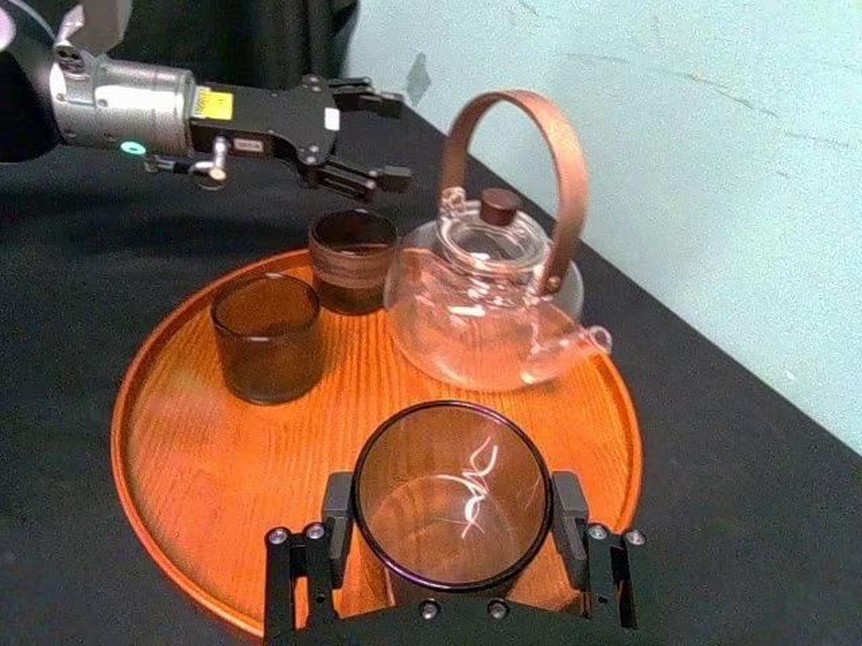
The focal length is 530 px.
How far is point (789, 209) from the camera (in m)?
0.380
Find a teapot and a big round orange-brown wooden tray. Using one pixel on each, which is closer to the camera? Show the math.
Teapot: pixel (482, 295), depth ~ 33.8 cm
Big round orange-brown wooden tray: pixel (213, 470), depth ~ 30.2 cm
Comparison: 30.2 < 33.8
Closer to the camera: big round orange-brown wooden tray
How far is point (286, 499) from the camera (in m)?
0.294
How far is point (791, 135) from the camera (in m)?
0.368
